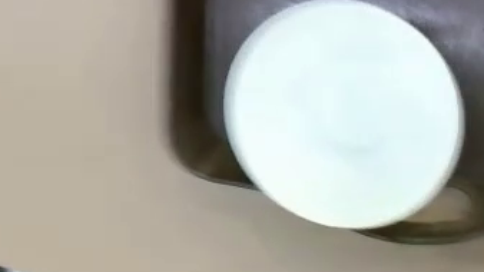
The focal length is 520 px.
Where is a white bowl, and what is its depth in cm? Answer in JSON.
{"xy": [342, 105], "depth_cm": 24.6}
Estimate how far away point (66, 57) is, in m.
0.35
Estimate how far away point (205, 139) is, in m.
0.33
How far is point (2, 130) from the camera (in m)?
0.39
